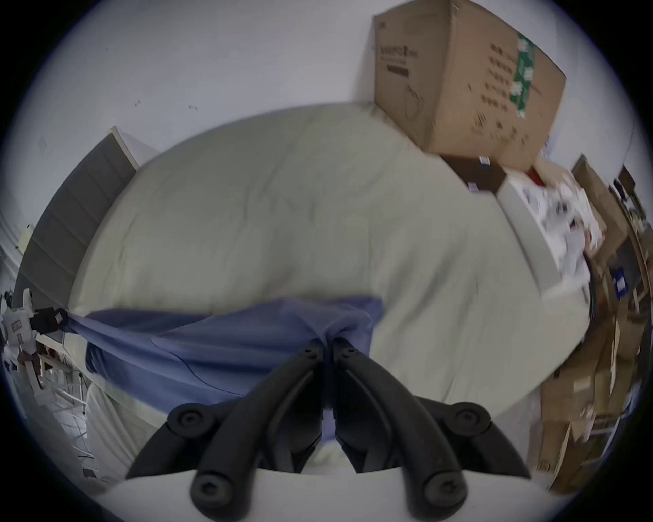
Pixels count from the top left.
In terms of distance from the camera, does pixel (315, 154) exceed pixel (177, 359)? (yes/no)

Yes

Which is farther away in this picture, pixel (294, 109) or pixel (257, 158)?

Pixel (294, 109)

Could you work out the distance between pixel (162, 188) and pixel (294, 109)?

Around 26 inches

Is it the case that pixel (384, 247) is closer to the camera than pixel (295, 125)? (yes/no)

Yes

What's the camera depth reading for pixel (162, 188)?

Around 19 inches

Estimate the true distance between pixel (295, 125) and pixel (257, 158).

Around 10 inches

